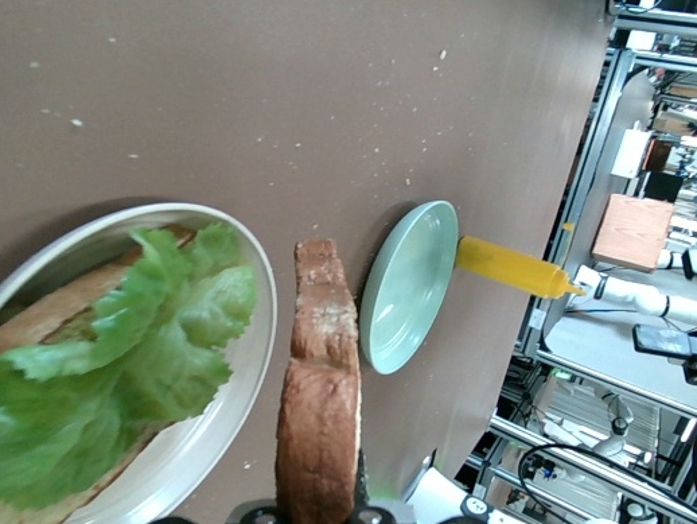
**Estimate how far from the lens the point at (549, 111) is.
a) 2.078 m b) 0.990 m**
b

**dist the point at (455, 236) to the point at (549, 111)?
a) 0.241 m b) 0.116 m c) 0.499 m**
c

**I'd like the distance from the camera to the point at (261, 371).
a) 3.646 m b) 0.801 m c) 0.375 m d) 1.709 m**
c

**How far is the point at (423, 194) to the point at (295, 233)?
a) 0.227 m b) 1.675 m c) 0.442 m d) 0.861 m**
a

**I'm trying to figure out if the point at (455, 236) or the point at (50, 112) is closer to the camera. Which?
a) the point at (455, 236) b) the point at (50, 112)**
b

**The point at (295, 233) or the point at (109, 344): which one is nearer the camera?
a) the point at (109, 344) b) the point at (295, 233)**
a

